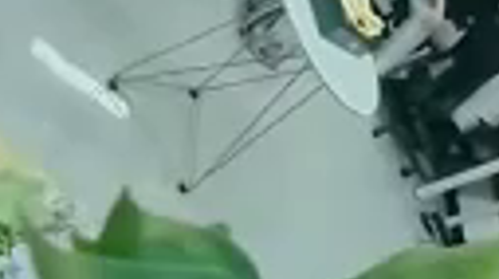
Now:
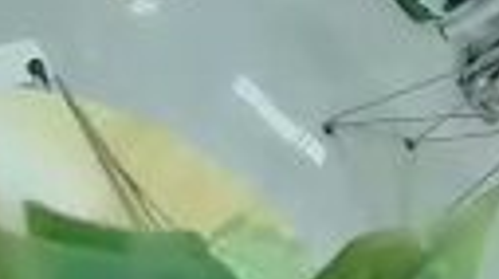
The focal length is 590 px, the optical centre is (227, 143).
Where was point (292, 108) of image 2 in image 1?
[86, 65]
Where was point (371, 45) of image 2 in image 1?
[152, 1]
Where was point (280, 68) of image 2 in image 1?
[66, 29]
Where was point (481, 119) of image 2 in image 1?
[261, 65]
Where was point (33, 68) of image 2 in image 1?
out of view
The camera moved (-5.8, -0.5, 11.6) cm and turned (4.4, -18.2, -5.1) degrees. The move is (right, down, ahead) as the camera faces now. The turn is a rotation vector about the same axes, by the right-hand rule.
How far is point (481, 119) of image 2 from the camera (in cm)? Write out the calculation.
Match in image 1: (261, 65)
Lens distortion: too large to triangulate
Depth ≈ 238.4 cm
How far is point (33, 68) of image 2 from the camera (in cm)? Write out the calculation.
Match in image 1: out of view, so can't triangulate
Depth ≈ 120.1 cm
